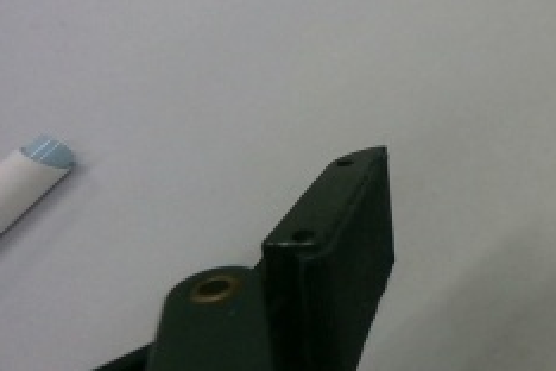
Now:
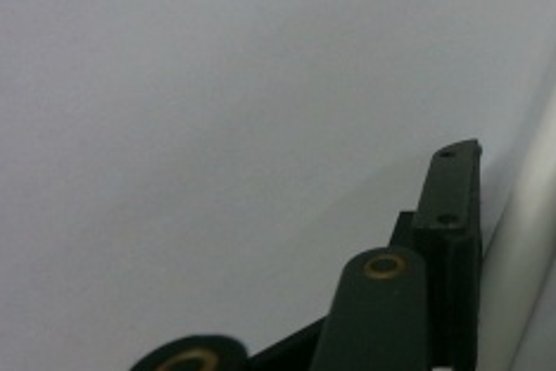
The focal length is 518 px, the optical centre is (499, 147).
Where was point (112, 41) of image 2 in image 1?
out of view
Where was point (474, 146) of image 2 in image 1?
on the gripper
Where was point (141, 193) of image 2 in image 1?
out of view
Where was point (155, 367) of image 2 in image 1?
on the gripper
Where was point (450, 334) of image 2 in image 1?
on the gripper
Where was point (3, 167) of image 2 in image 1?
out of view
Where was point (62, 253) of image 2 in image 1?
out of view
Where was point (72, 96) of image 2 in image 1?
out of view
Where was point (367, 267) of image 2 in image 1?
on the gripper
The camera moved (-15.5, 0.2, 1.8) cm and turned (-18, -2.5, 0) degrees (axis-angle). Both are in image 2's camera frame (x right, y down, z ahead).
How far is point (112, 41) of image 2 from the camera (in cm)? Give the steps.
In image 1: out of view, so can't triangulate
Depth by eye ≈ 12.8 cm
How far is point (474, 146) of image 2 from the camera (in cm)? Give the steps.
In image 1: it moves with the camera, so can't triangulate
Depth by eye ≈ 9.9 cm
